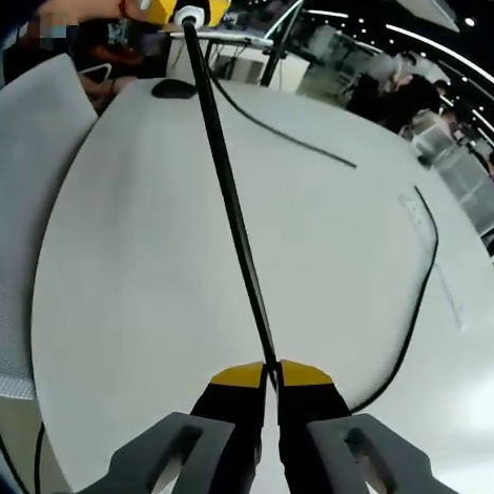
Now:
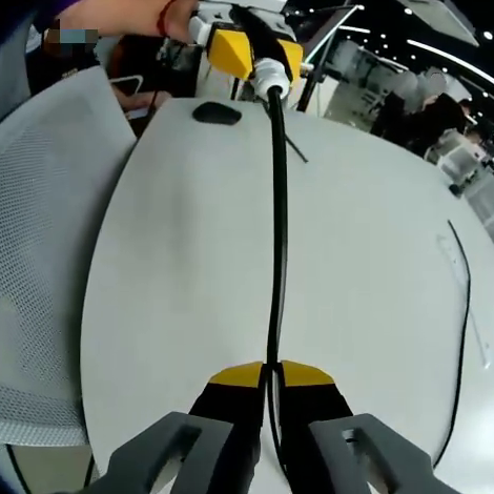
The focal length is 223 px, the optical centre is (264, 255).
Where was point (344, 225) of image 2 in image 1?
[291, 181]
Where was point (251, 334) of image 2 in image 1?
[186, 279]
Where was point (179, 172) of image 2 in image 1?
[132, 142]
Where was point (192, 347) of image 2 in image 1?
[129, 292]
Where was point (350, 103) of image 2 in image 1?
[324, 85]
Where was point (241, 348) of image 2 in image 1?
[175, 292]
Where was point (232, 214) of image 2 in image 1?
[177, 173]
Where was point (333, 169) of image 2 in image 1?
[286, 134]
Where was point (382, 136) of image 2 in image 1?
[355, 116]
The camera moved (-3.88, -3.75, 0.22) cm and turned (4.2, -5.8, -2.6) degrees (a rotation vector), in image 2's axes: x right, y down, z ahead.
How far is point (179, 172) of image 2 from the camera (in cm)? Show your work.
In image 1: (132, 142)
Lens distortion: too large to triangulate
Depth: about 27.5 cm
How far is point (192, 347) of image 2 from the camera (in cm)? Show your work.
In image 1: (129, 292)
Lens distortion: too large to triangulate
Depth: about 16.7 cm
